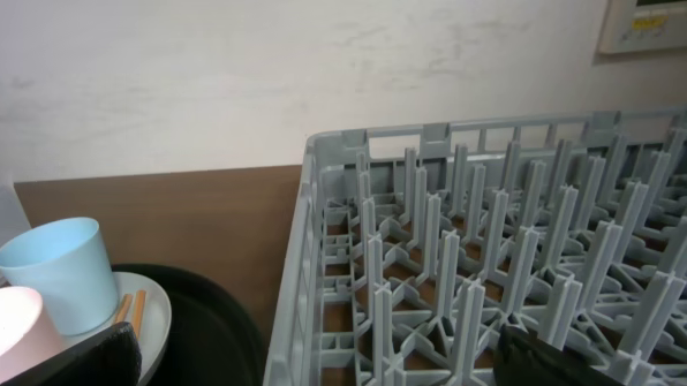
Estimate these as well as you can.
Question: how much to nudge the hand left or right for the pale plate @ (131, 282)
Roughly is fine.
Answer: 7 inches to the left

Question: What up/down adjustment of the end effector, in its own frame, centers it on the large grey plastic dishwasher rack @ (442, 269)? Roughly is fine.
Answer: 3 inches down

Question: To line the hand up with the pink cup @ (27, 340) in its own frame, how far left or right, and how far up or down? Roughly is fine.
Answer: 7 inches to the left / 4 inches down

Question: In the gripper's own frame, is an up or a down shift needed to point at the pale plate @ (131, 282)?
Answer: down

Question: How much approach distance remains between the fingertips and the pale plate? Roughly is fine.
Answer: 9 inches

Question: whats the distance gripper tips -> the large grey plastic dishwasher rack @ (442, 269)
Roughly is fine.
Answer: 8 inches

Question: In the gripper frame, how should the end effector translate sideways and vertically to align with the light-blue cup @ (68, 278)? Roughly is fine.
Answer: 8 inches to the left / 4 inches down

